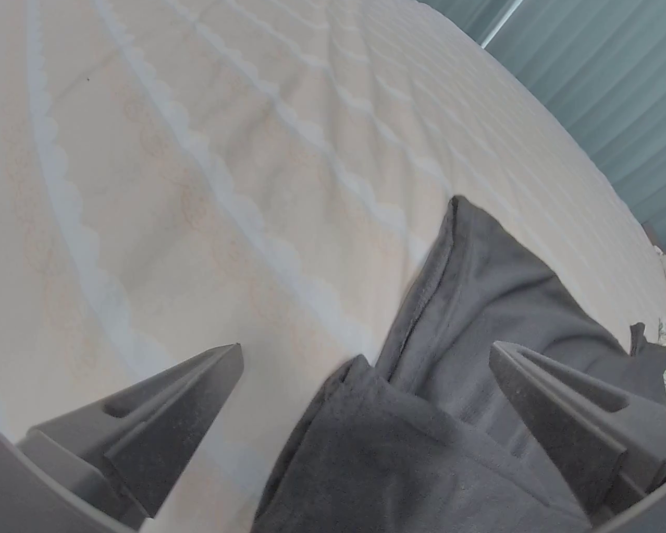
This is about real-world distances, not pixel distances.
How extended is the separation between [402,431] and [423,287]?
0.258ft

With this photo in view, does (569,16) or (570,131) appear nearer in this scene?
(569,16)

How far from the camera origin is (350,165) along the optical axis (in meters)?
0.180

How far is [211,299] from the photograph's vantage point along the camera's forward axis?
0.117 meters

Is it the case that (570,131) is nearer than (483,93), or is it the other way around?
(483,93)

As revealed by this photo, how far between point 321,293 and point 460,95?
1.327 ft

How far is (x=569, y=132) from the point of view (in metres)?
0.978

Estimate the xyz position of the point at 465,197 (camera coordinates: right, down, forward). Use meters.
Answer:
(0.109, -0.055, 0.201)

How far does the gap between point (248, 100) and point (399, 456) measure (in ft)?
0.756

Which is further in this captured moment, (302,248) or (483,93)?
(483,93)

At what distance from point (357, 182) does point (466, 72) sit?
0.509m

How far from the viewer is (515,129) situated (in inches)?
15.64

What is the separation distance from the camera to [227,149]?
147 mm

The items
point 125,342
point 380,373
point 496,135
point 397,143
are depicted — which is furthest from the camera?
point 496,135

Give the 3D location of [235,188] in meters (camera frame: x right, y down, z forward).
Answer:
(-0.054, -0.041, 0.141)

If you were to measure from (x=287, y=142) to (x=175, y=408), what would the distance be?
15.8 centimetres

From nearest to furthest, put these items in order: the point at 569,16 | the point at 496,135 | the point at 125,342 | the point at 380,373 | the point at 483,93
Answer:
the point at 125,342, the point at 380,373, the point at 496,135, the point at 483,93, the point at 569,16

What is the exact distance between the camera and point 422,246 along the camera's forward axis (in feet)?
0.572

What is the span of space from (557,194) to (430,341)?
408 mm

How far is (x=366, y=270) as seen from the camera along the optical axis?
0.153 metres

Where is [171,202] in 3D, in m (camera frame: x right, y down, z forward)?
(-0.081, -0.029, 0.123)

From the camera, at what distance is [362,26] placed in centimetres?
31.9

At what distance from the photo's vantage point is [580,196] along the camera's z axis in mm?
419
